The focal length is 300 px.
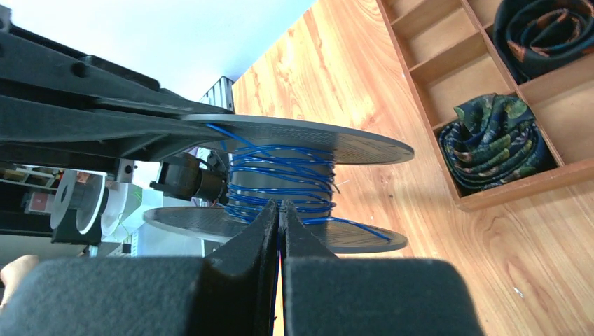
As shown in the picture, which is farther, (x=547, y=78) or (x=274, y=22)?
(x=274, y=22)

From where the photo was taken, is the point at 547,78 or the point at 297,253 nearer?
the point at 297,253

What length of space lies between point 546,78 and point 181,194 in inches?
21.12

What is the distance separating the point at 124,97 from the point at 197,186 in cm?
44.5

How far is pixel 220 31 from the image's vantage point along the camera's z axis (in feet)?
2.243

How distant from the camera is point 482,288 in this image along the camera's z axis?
301mm

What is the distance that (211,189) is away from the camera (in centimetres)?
61.4

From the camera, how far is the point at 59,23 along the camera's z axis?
1.991 feet

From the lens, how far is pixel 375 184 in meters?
0.414

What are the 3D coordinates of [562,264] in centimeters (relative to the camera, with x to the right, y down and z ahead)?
(23.9, 8.7, 26.6)

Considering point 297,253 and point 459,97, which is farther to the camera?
point 459,97

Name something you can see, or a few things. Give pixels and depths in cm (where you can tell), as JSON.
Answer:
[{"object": "spool", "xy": [315, 136], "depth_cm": 18.0}, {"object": "cable", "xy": [280, 169]}]

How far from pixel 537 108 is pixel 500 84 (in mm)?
48

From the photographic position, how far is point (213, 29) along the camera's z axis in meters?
0.677

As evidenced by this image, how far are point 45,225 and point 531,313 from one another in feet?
16.418

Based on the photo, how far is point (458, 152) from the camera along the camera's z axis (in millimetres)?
287

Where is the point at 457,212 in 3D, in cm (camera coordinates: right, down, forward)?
(18.2, 5.2, 33.4)

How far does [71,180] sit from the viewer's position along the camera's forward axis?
2.787ft
